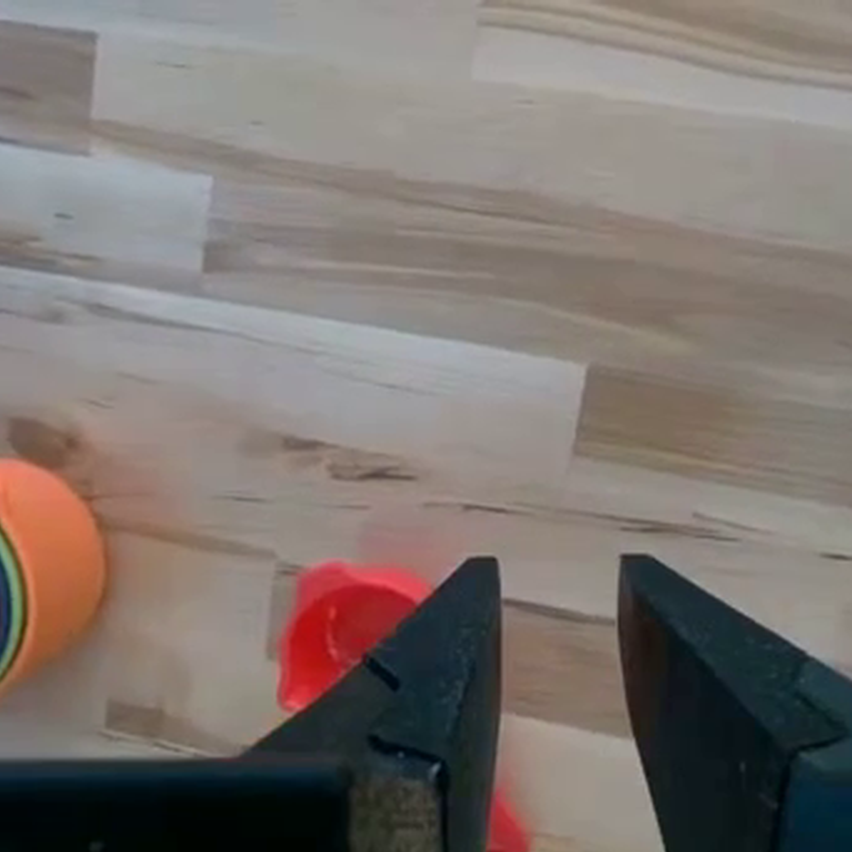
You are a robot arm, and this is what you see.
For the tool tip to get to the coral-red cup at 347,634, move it 64 millimetres to the left, 112 millimetres down and 159 millimetres forward.
